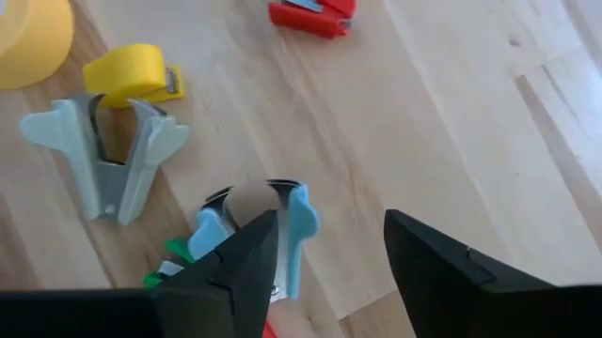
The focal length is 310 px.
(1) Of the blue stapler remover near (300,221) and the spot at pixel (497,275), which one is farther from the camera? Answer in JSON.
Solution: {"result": "blue stapler remover near (300,221)"}
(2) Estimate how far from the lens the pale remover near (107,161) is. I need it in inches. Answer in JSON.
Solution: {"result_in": 5.1}
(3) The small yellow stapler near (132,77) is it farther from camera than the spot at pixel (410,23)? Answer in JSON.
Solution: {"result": false}
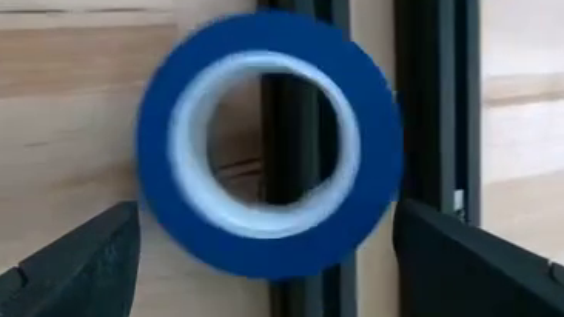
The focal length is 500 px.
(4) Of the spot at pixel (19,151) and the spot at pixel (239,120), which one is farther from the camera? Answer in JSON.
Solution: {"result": "spot at pixel (239,120)"}
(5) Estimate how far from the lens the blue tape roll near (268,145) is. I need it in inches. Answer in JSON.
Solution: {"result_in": 6.2}
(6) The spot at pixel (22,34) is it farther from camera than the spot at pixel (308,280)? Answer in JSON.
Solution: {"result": false}
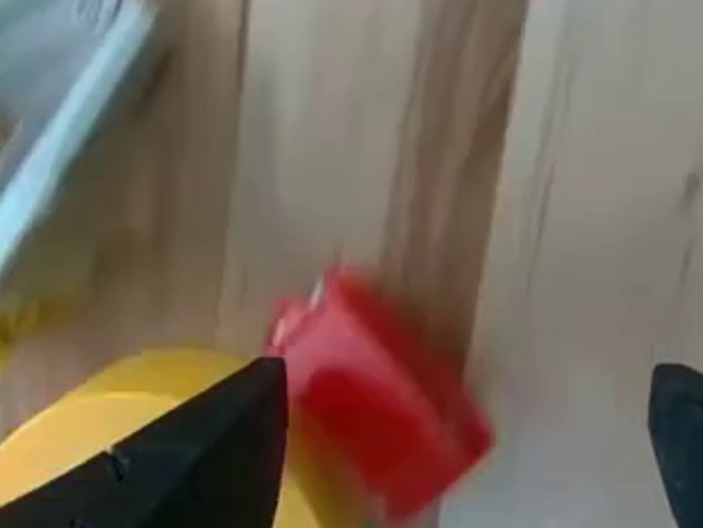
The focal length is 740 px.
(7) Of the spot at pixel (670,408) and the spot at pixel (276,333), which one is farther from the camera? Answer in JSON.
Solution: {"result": "spot at pixel (276,333)"}
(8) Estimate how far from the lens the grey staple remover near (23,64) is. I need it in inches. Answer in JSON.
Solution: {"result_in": 4.5}
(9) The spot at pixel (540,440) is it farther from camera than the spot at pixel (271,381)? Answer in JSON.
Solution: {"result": true}
